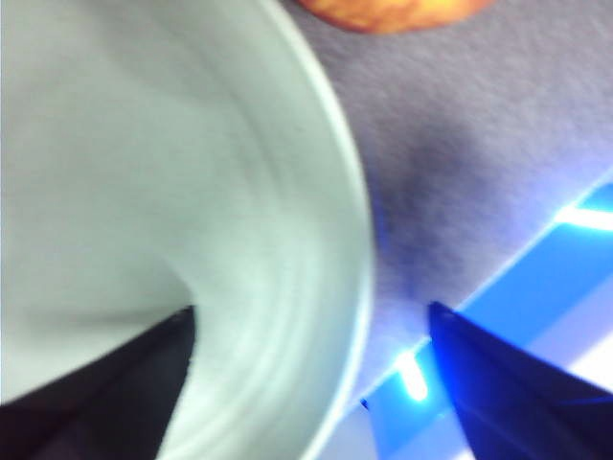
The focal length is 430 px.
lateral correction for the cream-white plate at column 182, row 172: Left.
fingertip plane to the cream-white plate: 1 cm.
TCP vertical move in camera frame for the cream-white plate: Up.
